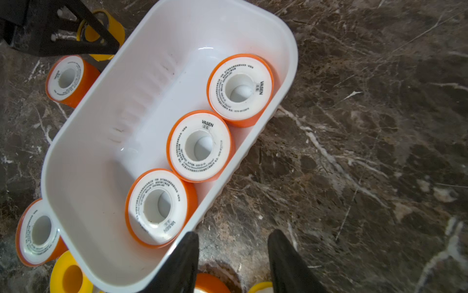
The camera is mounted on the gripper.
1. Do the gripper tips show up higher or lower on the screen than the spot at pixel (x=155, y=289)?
Higher.
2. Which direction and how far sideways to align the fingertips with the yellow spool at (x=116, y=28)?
Left 15.0 cm.
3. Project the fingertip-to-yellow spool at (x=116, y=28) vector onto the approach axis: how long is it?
18.2 cm.
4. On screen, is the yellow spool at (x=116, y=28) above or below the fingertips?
Above.
